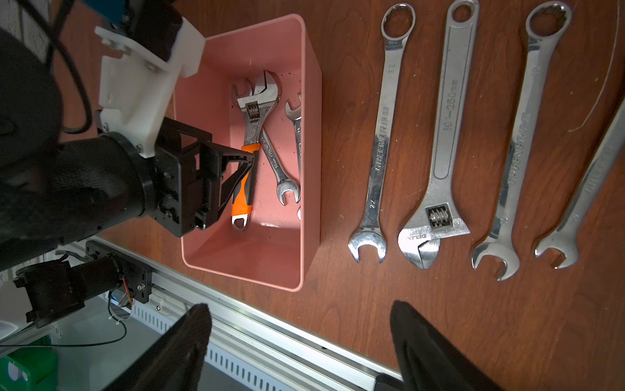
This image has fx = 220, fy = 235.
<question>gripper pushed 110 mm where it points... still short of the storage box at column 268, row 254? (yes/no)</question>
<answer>Yes.</answer>
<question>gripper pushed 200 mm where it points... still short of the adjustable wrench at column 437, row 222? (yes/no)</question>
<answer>No.</answer>
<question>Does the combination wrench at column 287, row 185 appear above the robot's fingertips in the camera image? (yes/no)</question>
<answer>Yes.</answer>
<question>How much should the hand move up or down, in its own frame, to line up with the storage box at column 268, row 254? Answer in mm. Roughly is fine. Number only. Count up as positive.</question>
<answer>-98</answer>
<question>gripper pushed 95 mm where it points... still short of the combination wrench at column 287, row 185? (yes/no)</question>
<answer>Yes.</answer>
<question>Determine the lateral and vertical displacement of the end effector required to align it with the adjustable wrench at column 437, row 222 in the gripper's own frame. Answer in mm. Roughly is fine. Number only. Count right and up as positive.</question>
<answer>134, -37</answer>
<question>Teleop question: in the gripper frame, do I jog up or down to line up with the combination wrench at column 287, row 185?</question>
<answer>down</answer>
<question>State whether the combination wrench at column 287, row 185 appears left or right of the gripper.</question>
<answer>left</answer>
